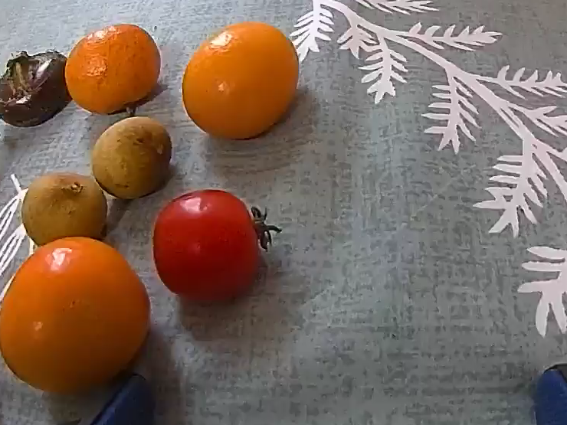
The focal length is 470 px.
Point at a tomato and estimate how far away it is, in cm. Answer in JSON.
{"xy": [208, 240], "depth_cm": 11.1}
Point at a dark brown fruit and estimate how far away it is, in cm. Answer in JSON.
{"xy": [30, 91], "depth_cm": 16.3}
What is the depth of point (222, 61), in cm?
14.3
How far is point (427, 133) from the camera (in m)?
0.159
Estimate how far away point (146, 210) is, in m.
0.144
